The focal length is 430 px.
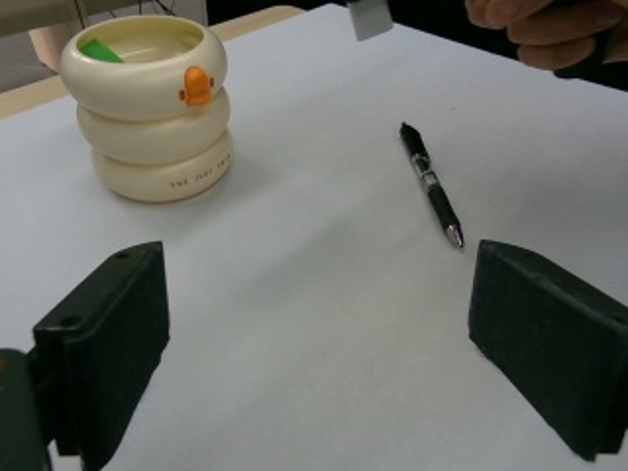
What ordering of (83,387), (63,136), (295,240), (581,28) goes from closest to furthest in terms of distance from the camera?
(83,387), (581,28), (295,240), (63,136)

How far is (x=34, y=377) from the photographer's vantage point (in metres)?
0.062

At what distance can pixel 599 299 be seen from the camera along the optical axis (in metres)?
0.076

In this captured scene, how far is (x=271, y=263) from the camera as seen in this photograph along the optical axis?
26.8 centimetres

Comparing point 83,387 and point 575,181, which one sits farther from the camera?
point 575,181

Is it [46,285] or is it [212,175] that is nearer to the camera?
[46,285]

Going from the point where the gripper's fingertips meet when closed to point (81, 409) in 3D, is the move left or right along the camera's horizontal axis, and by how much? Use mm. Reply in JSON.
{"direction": "left", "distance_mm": 38}

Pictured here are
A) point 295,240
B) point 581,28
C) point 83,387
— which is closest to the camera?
point 83,387

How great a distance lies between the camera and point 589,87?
0.491 meters

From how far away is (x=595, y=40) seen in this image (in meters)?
0.230

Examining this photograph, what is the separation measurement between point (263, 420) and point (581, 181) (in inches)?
12.41

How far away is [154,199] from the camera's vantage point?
0.946 ft

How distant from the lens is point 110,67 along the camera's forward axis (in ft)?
0.755

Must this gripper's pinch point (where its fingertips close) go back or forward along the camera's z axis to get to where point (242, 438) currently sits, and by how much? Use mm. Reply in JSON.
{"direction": "forward", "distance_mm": 77}

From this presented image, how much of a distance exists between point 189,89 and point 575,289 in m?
0.224

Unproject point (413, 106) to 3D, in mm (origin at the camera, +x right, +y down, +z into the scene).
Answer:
(97, -127, 428)

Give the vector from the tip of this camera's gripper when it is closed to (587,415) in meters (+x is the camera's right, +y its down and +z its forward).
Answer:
(0.043, 0.022, -0.040)

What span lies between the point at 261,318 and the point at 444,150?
23.1cm

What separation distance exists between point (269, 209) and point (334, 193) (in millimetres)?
52

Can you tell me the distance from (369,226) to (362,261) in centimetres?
3.5

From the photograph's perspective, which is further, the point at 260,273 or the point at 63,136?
the point at 63,136

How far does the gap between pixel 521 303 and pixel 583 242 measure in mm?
261

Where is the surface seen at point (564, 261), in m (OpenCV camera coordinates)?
(0.163, 0.017, 0.289)

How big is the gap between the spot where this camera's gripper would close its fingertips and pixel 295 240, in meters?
0.171

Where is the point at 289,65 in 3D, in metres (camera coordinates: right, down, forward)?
(-0.028, -0.192, 0.480)

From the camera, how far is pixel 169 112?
0.248 meters

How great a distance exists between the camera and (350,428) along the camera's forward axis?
19.9 cm
